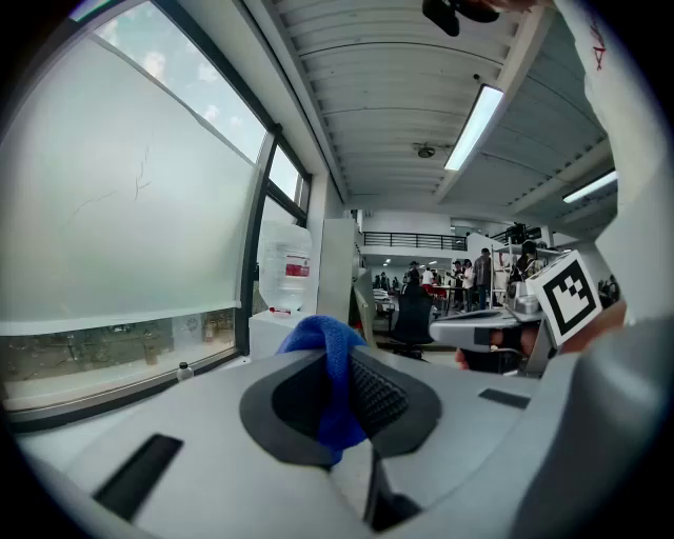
depth to the blue cloth @ (x=316, y=335): 0.1 m
farther from camera (the surface at (x=338, y=222) vs the surface at (x=403, y=185)): the surface at (x=403, y=185)
direct distance the surface at (x=231, y=144)–the blue cloth @ (x=316, y=335): 1.4 m
camera depth of the surface at (x=231, y=144): 0.9 m
the surface at (x=339, y=223) observed depth: 1.9 m
